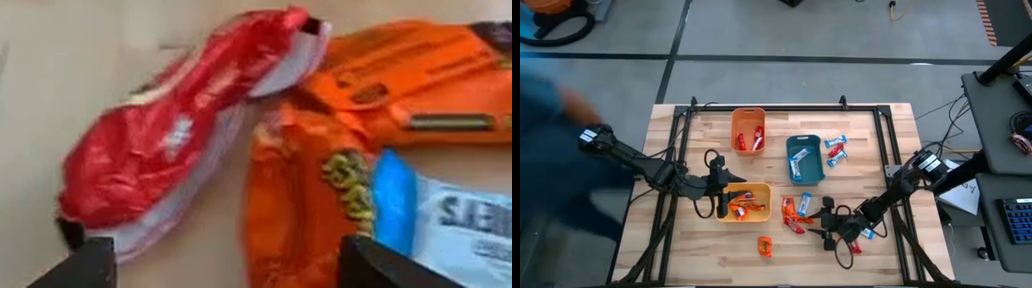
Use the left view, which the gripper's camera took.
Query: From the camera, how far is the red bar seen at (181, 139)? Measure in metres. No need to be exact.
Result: 0.14
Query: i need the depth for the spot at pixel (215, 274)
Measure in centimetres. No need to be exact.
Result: 13
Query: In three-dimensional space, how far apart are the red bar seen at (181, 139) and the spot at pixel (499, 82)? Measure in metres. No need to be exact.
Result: 0.08
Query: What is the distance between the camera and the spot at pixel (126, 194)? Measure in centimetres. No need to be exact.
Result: 12
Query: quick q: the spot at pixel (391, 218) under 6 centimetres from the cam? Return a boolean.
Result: False
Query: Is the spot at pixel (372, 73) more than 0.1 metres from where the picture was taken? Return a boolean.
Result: True
